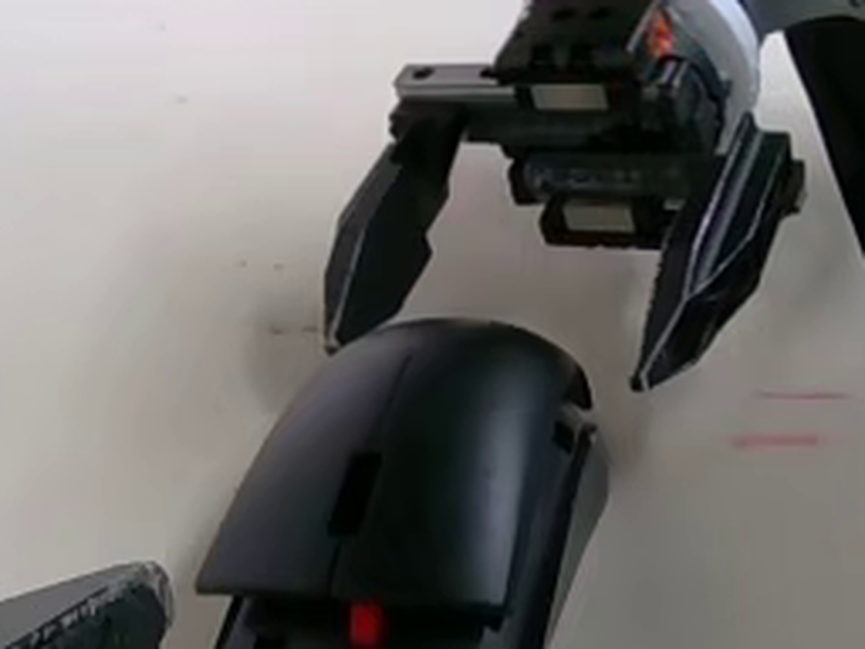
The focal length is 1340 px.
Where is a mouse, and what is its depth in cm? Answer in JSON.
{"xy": [410, 518], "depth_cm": 23.5}
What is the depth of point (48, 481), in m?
0.298
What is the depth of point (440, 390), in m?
0.257
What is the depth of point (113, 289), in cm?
36.2
